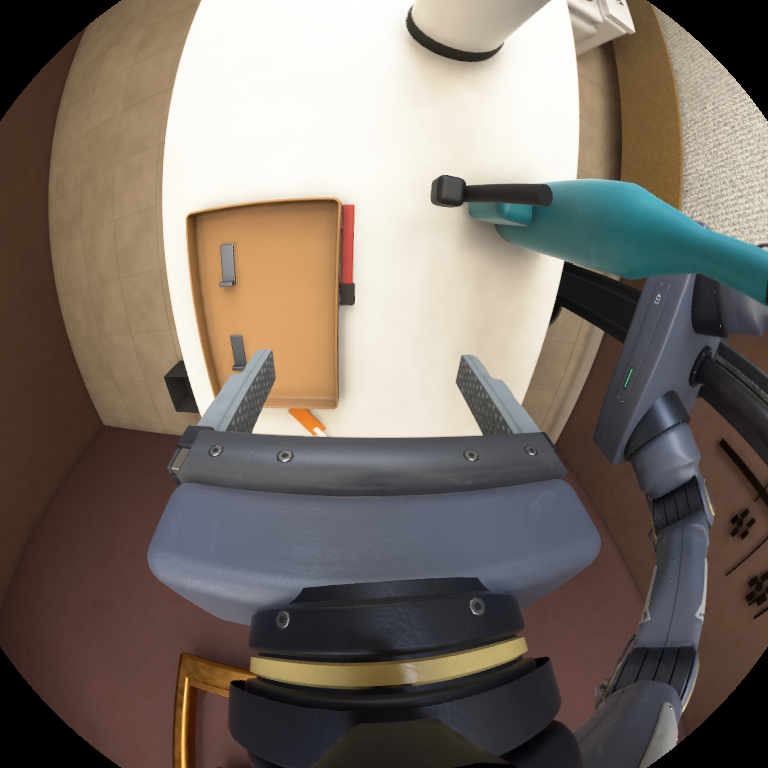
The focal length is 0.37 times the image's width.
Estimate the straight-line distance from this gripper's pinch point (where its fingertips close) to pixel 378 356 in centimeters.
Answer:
20.0

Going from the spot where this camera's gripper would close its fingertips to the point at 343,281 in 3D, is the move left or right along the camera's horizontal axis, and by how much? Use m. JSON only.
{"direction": "left", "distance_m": 0.036}

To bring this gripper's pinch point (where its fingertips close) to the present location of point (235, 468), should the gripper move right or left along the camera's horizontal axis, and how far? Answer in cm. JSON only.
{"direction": "left", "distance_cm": 2.8}

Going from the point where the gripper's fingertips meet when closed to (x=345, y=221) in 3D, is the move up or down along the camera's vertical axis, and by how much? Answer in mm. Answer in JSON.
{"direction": "up", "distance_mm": 164}

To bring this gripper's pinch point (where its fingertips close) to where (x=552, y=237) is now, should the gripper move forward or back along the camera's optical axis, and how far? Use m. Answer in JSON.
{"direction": "forward", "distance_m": 0.019}

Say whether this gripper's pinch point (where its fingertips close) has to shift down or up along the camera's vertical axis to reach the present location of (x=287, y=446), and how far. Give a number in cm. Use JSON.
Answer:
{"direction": "down", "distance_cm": 2.8}

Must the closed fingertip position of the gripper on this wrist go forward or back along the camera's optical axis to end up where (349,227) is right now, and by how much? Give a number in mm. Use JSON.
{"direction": "forward", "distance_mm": 105}

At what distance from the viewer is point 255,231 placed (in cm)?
26.0

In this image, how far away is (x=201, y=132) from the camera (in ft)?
0.594

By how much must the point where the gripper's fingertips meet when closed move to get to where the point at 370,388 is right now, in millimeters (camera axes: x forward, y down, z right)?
(224, 17, -9)

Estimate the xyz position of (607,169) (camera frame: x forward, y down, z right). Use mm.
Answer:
(819, -1126, 1173)

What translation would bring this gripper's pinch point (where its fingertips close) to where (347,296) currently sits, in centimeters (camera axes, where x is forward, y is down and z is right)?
(14.8, -9.0, -3.2)

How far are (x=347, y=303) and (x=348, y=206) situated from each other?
112 mm

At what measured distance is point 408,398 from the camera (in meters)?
0.401

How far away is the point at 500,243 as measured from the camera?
29.1cm

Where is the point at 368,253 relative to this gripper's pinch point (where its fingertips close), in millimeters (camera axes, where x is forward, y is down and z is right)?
(128, -136, -8)

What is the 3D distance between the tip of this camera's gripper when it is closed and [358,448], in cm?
9.4

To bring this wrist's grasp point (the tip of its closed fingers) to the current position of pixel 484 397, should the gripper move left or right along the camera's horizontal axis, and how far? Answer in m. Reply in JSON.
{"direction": "right", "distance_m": 0.058}
